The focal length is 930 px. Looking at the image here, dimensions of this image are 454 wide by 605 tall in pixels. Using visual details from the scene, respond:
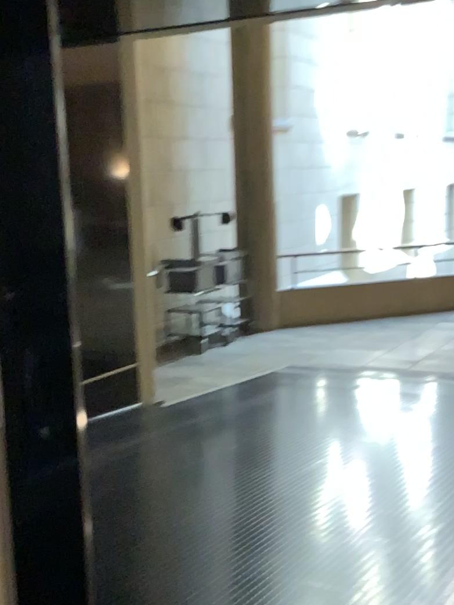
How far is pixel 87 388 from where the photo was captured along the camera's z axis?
2463mm

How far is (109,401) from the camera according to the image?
251cm

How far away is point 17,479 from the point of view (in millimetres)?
2224

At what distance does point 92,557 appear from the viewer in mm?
2574
